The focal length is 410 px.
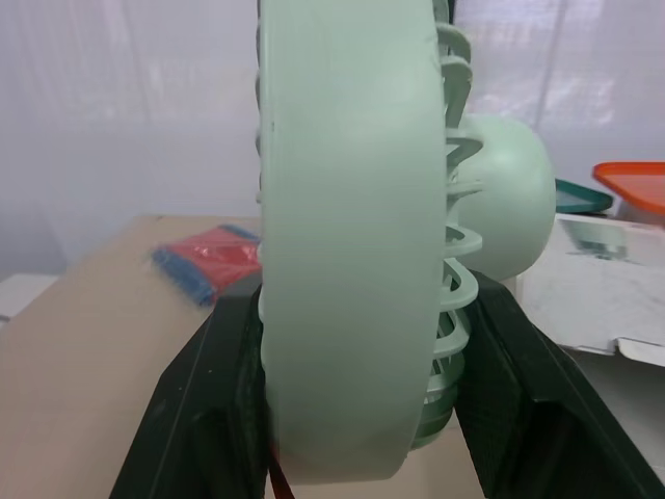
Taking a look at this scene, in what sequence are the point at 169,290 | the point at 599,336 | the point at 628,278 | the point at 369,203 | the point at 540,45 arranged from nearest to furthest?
the point at 369,203
the point at 599,336
the point at 628,278
the point at 169,290
the point at 540,45

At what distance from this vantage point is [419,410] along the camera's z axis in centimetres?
6.4

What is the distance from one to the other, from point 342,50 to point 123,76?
797 millimetres

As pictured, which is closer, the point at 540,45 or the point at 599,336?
the point at 599,336

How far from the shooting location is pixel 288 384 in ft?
0.199

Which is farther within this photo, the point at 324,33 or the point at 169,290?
the point at 169,290

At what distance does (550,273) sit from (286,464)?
33.5 cm

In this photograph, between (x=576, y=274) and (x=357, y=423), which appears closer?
(x=357, y=423)

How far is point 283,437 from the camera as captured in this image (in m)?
0.066

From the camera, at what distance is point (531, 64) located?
26.87 inches

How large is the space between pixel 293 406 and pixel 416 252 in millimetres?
30

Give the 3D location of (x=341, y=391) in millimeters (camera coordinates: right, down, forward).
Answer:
(1, 21, 61)

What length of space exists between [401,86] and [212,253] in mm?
455

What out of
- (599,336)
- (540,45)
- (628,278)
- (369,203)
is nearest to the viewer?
(369,203)

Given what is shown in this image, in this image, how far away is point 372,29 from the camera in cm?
6.1

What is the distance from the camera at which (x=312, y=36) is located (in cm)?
6.0

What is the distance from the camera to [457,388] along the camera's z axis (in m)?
0.075

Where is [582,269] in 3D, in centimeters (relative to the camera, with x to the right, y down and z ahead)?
(21.4, 1.9, 35.2)

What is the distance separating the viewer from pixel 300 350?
0.059 meters

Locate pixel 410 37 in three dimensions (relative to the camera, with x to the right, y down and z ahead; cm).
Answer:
(1.1, -3.2, 6.2)

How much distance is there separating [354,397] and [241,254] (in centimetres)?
44.7

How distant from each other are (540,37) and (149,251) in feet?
2.276

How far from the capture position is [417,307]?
59 mm
